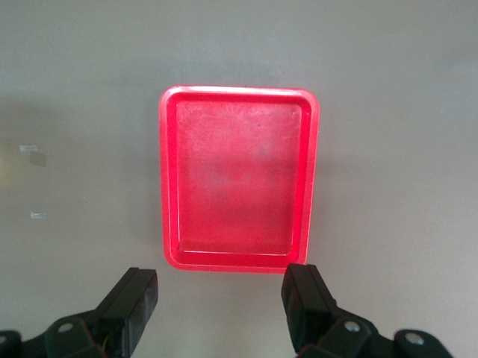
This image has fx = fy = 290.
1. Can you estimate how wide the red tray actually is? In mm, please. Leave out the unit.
262
